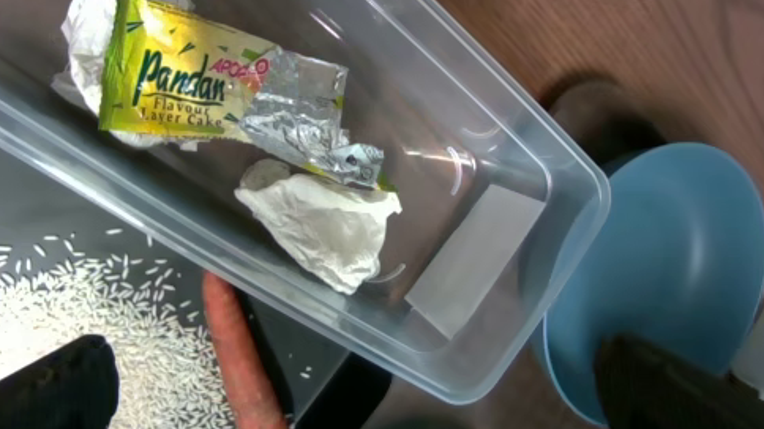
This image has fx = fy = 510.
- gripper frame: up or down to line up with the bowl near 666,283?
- Down
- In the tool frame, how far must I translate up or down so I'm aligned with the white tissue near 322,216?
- Down by 6 centimeters
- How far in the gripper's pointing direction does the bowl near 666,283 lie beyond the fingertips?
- 26 centimeters
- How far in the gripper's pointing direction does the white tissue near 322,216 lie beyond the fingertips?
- 16 centimeters
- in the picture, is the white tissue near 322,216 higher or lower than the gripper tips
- Higher
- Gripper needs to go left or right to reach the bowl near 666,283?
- Right
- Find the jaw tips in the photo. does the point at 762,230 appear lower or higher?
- Higher
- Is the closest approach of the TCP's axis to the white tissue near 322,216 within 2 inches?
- No
